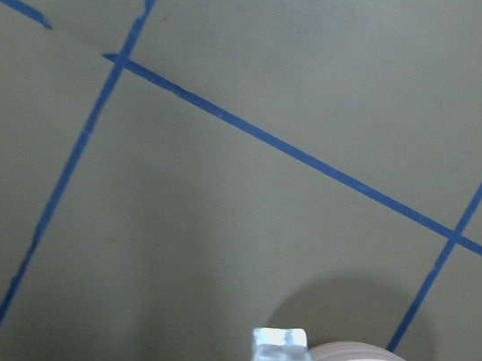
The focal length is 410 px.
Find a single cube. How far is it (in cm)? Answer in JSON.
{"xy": [277, 356], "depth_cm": 16.0}
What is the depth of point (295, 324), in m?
0.456
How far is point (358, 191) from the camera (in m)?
0.442
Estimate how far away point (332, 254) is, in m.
0.449
